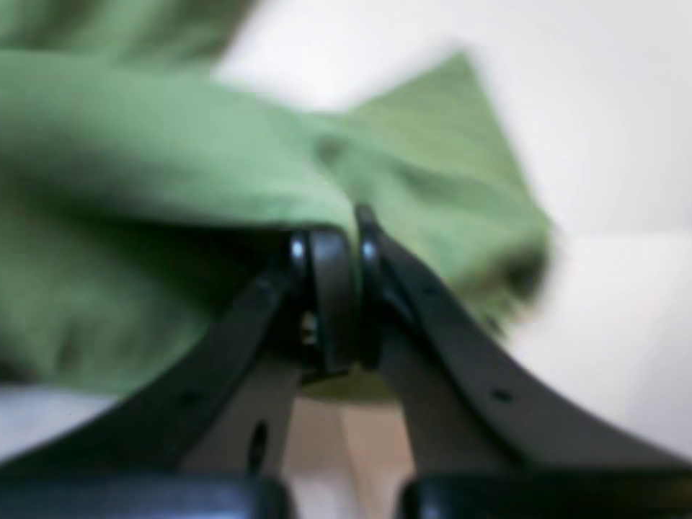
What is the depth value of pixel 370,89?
19.9cm
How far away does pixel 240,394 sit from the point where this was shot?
6.1cm
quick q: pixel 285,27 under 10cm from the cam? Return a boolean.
false
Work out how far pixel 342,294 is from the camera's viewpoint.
9.5cm
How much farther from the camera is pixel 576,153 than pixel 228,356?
15.0cm
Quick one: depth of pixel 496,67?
21.1cm
